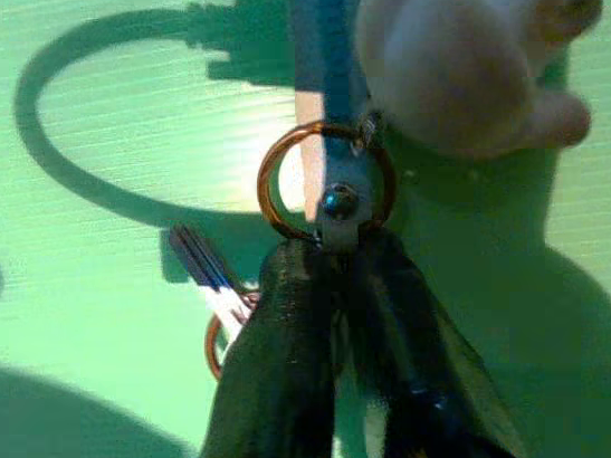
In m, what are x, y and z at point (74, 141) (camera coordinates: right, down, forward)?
(-0.056, -0.021, 0.107)

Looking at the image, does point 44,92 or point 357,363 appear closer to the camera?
point 357,363

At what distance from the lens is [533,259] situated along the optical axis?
3.96 inches

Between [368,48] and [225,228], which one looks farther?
[225,228]

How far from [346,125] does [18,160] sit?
8.1cm

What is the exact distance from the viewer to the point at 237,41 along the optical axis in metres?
0.10

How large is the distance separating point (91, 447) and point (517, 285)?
0.12 meters

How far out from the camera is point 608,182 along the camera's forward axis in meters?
0.10

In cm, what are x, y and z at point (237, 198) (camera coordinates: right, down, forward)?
(-1.6, -0.7, 10.4)

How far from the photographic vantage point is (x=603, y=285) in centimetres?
10.3

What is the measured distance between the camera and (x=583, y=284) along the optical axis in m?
0.10

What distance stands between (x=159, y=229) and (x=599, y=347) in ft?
0.35

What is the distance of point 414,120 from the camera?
81 mm

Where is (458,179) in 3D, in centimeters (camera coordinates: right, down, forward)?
(3.1, -1.0, 9.1)

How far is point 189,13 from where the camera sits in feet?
0.32

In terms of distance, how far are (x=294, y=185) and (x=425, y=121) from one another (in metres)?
0.04

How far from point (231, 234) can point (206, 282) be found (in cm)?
1.5

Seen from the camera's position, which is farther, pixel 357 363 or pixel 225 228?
pixel 225 228

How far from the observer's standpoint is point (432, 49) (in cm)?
7.4

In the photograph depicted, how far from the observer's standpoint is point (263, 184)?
11.4cm
